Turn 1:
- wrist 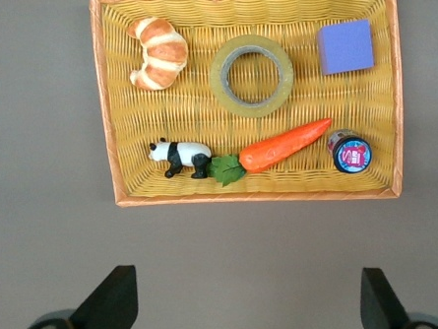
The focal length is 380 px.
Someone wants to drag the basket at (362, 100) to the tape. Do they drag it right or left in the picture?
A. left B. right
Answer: A
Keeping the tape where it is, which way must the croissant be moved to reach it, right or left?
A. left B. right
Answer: B
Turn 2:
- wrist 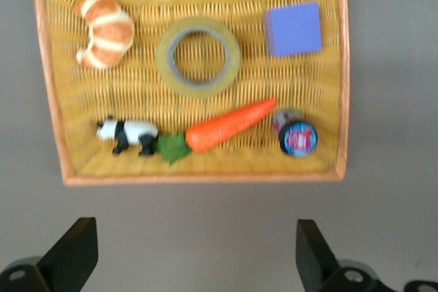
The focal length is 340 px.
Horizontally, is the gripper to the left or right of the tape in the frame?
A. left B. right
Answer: B
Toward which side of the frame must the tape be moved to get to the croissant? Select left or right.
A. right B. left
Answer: B
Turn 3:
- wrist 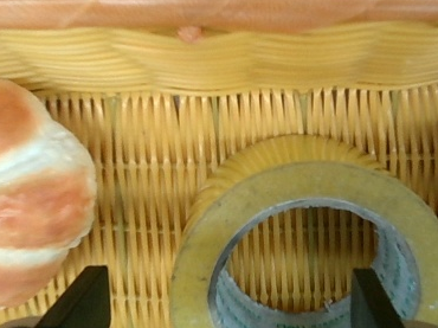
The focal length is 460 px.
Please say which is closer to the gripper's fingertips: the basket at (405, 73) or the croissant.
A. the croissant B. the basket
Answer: A
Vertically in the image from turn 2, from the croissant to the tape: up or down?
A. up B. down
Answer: B
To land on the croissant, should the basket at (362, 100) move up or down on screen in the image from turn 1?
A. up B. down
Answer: A
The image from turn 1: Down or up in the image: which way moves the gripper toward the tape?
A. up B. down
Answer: A
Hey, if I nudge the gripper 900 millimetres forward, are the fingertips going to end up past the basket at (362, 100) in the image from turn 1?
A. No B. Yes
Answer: B
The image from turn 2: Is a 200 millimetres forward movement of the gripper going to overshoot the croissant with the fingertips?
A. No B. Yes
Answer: A
